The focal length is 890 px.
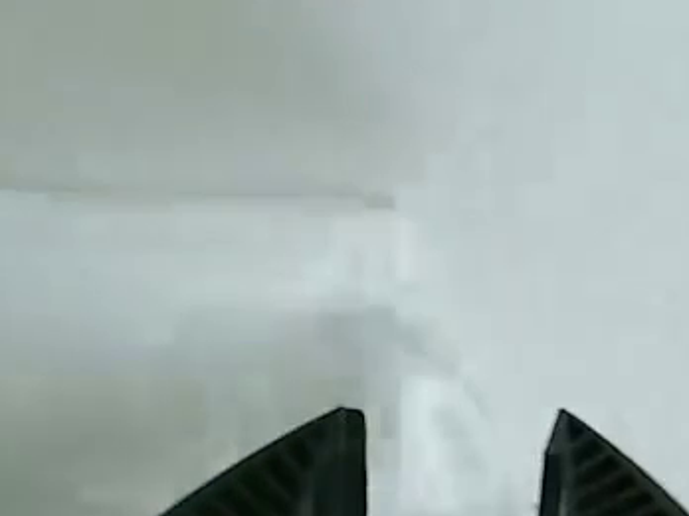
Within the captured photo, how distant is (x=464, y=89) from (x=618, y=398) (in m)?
0.07

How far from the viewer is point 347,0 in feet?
0.63

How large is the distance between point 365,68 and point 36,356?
0.306 feet

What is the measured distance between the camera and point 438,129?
0.19 m

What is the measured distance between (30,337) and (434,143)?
0.10 meters

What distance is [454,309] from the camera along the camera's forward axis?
0.633 feet

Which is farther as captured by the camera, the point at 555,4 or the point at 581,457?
the point at 555,4

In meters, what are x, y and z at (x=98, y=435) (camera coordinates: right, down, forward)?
(-0.053, 0.039, 0.196)

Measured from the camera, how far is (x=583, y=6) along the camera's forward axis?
191 millimetres

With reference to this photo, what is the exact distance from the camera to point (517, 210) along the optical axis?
0.19 meters

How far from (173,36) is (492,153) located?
72 millimetres

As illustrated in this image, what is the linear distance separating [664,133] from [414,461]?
9.0 centimetres

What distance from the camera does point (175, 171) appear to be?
0.20 meters

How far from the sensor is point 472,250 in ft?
0.63

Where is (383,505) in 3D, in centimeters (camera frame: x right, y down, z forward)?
(0.8, 5.5, 19.5)

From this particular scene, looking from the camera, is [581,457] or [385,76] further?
[385,76]

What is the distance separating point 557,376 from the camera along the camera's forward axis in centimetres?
19.2

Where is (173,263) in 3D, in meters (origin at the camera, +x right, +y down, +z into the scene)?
(-0.036, 0.001, 0.193)

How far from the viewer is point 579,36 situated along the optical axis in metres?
0.19

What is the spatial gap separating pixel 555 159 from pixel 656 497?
0.325ft
